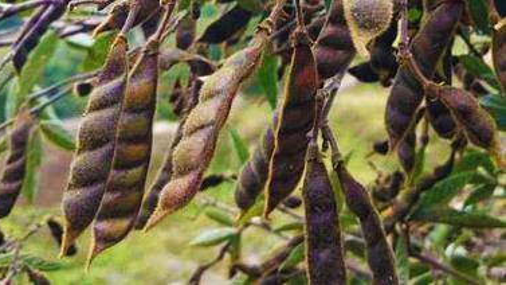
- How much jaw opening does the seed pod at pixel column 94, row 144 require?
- ~0.4 inches
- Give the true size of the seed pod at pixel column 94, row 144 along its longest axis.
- ~2.6 inches
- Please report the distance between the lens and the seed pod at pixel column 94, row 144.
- ~16.2 inches
